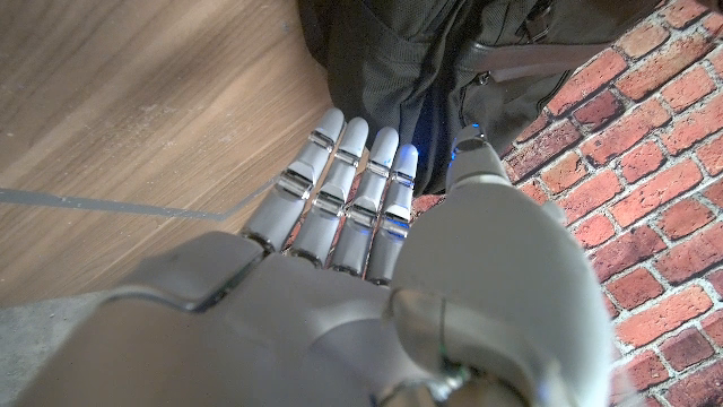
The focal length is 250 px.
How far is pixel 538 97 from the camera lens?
0.973ft

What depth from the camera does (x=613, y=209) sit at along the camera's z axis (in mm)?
562

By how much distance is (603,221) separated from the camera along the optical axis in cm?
56.5

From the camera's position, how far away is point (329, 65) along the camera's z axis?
0.784 ft

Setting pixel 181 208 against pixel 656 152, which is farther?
pixel 656 152

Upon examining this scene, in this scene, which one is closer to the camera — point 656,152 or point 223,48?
point 223,48

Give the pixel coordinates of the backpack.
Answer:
(452, 57)

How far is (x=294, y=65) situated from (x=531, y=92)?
26.7 centimetres

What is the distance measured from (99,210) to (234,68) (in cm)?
22.4

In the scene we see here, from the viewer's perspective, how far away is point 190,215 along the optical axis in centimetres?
39.8

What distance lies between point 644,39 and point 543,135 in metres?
0.281

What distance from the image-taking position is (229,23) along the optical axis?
0.666ft

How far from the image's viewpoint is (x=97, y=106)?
0.198 meters

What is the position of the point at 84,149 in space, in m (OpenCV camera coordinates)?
(-0.247, -0.051, 0.220)

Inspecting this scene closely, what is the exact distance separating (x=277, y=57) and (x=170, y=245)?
0.376 meters

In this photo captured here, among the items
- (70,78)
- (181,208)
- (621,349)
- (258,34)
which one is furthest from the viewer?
(621,349)

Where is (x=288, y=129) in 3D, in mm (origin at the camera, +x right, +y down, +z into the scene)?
(-111, -110, 360)

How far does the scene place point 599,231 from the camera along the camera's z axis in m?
0.567
